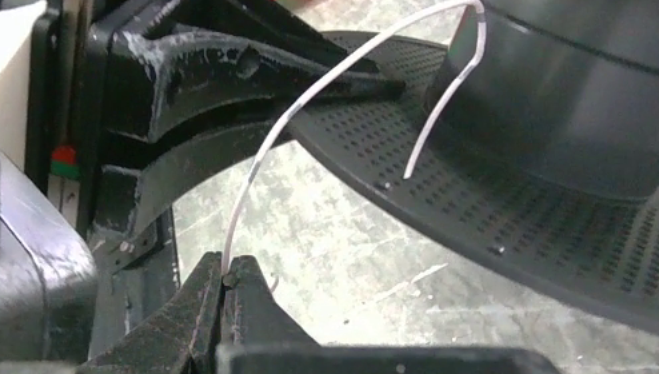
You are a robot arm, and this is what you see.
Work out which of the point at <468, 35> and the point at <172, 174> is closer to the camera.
point at <172, 174>
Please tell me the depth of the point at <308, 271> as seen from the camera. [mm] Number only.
411
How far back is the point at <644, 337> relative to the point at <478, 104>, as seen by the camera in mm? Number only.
96
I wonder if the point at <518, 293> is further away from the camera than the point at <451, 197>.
Yes.
